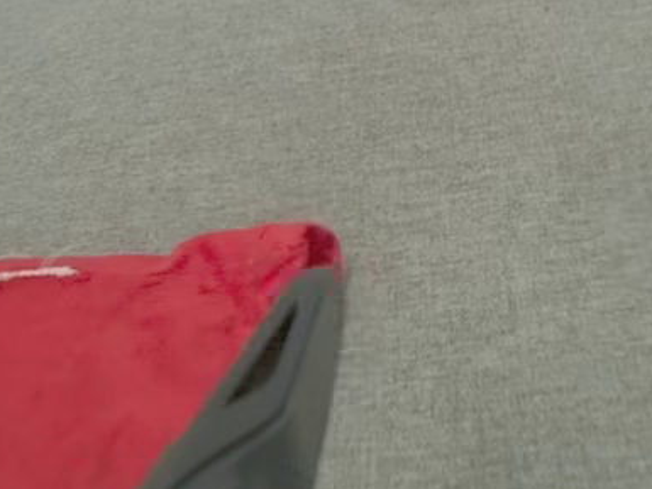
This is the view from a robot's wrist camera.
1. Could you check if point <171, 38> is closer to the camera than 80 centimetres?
yes
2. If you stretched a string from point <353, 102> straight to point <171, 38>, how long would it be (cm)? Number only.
9.0
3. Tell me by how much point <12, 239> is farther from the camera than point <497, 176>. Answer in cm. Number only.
3.8
